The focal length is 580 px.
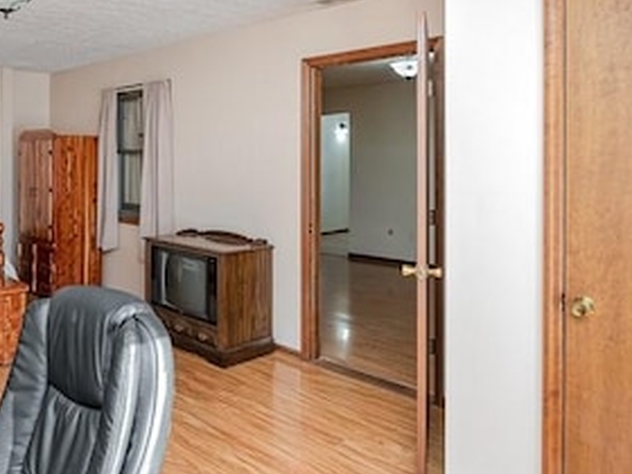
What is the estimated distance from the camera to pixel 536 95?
7.15 ft

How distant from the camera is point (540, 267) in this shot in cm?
224

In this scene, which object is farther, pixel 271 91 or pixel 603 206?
pixel 271 91

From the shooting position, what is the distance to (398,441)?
126 inches

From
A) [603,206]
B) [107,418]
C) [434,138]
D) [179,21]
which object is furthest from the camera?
[179,21]

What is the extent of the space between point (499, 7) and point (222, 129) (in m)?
2.82

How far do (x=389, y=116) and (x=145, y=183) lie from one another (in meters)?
4.13

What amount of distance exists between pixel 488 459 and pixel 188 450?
1391mm

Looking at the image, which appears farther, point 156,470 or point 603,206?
point 603,206

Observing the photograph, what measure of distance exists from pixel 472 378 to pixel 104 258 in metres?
4.32

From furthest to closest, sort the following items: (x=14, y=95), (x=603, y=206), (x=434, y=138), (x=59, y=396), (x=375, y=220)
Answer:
(x=375, y=220)
(x=14, y=95)
(x=434, y=138)
(x=603, y=206)
(x=59, y=396)

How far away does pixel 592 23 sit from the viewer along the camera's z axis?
6.71 ft

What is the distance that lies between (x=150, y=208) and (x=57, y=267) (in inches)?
50.2

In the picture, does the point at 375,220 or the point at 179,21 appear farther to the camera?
the point at 375,220

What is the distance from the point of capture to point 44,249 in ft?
18.6

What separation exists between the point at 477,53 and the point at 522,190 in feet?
1.81

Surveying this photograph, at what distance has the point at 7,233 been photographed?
6221 mm

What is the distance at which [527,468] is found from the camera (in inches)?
93.1

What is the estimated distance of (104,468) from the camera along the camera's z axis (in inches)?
45.2

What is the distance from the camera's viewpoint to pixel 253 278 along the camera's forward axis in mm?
4289

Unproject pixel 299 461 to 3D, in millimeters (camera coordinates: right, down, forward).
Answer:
(-114, 1044, 2934)

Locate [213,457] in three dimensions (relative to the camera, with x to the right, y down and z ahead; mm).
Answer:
(-524, 1038, 2906)

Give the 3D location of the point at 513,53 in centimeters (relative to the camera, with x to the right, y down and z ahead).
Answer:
(71, -70, 221)
